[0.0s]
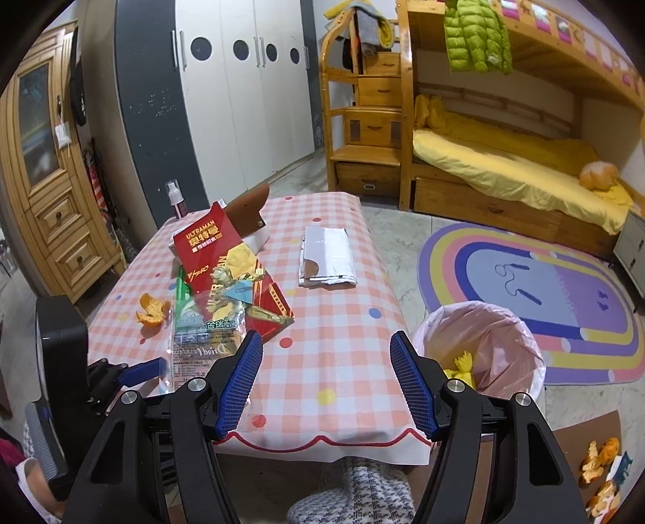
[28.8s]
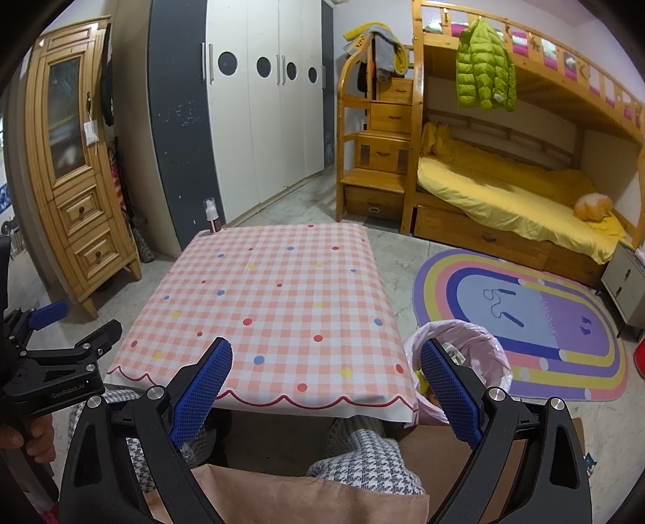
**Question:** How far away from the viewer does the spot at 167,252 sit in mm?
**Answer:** 1314 millimeters

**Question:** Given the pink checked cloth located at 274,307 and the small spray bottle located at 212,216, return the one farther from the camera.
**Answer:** The small spray bottle

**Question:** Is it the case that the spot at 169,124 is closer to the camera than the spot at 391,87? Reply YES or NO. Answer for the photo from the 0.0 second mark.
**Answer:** YES

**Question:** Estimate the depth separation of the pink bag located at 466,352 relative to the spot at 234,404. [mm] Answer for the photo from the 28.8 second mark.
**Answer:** 283 millimeters

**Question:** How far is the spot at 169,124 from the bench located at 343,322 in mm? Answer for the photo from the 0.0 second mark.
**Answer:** 1312 millimeters

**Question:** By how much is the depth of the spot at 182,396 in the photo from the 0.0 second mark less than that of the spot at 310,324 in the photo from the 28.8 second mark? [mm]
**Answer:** 308 millimeters

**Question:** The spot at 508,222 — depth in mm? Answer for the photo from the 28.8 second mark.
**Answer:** 1104 millimeters

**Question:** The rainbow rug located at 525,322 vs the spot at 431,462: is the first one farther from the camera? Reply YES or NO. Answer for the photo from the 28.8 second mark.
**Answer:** YES

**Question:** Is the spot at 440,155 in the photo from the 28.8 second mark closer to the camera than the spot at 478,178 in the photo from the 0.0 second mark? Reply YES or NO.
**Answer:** NO

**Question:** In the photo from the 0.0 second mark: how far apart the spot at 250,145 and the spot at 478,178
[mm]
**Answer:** 1466 millimeters

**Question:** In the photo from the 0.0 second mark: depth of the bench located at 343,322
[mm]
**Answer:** 250 millimeters

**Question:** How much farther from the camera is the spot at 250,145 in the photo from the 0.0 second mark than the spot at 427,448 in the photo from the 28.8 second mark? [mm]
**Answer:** 1239 millimeters

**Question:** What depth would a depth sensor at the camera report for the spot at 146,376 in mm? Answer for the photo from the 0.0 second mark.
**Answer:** 178 millimeters

